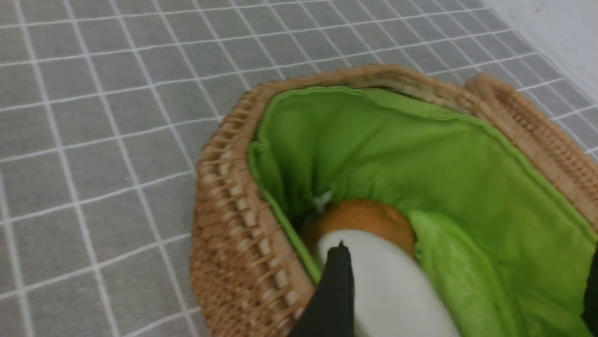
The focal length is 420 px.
Q: Farther one, the point at (509, 64) or the point at (303, 227)?
A: The point at (509, 64)
Q: Given 100 mm, is the point at (438, 220) nearer the camera than that?
A: No
Q: If I'm looking through this camera, how far away is the point at (234, 206)?
A: 166 mm
Q: The point at (531, 200) is how far from the camera?
A: 216 mm
Q: how far the point at (430, 176) from the point at (234, 206)
A: 134 mm
